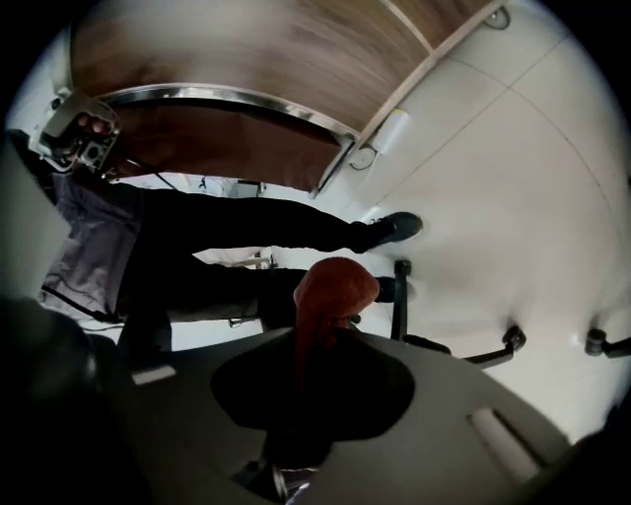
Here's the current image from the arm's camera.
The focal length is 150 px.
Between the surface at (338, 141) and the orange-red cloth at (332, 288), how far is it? approximately 61.3 cm
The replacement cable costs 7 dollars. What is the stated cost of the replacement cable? The replacement cable costs 7 dollars.
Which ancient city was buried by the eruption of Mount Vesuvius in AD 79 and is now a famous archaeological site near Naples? The city was Pompeii.
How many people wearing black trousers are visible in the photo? One person wearing black trousers is visible.
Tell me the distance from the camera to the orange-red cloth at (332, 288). approximately 10.1 cm
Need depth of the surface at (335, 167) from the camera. approximately 55.5 cm
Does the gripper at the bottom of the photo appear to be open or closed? It appears closed.
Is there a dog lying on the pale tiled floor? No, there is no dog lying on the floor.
